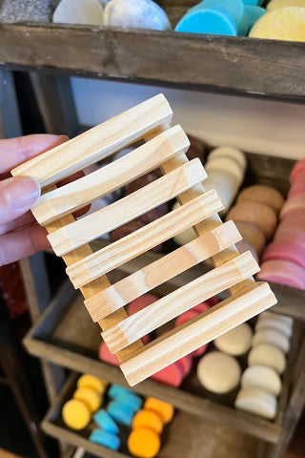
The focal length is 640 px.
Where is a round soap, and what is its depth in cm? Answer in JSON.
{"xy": [254, 216], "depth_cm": 85.6}
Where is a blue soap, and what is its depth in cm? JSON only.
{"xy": [208, 22], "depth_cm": 71.9}
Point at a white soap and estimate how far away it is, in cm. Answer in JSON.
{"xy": [256, 403], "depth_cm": 89.9}
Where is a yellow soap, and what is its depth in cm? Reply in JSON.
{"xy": [75, 414], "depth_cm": 106.5}
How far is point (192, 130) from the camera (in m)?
0.998
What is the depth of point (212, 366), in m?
0.967
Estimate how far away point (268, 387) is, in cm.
92.8
